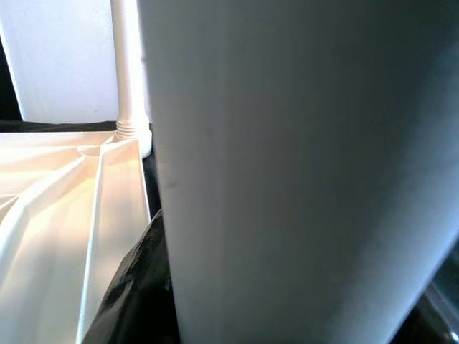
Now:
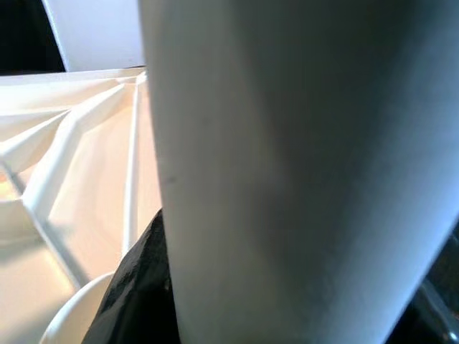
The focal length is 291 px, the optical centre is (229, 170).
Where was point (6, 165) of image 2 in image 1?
out of view
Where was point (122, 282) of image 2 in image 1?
on the gripper
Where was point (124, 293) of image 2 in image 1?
on the gripper
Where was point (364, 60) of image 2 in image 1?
out of view
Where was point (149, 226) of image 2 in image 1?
on the gripper
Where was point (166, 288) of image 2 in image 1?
on the gripper
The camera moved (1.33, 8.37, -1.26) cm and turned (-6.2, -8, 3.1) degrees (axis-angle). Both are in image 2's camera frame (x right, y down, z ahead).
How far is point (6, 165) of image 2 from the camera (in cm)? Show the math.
In image 1: out of view, so can't triangulate
Depth ≈ 37.0 cm
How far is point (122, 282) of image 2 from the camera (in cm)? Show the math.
In image 1: it moves with the camera, so can't triangulate
Depth ≈ 6.2 cm
